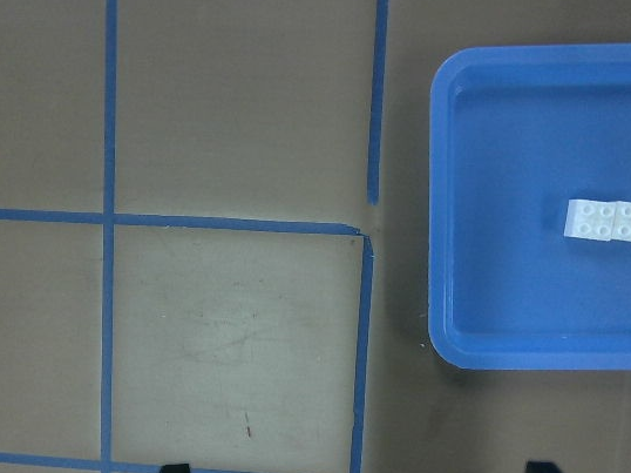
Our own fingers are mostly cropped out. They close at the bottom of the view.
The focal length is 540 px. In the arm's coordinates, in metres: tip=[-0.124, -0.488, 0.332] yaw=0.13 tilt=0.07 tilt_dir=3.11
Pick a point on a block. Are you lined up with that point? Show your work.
Block: pixel (590, 217)
Spot straight below the gripper: (356, 300)
Offset right in the picture ≈ 0.196 m
Offset up in the picture ≈ 0.073 m
Picture right, in the arm's axes = (cos(yaw), sin(yaw)) = (cos(0.13), sin(0.13)) = (0.992, 0.130)
Picture up, in the arm's axes = (-sin(yaw), cos(yaw)) = (-0.130, 0.992)
Move = offset right × picture right + offset up × picture up = 0.196 × (0.992, 0.130) + 0.073 × (-0.130, 0.992) = (0.185, 0.098) m
New position = tip + move = (-0.124, -0.488) + (0.185, 0.098) = (0.061, -0.390) m
Distance to move = √(0.185² + 0.098²) = 0.209 m
Lined up (within 0.02 m)? 0.209 ≥ 0.02, so no
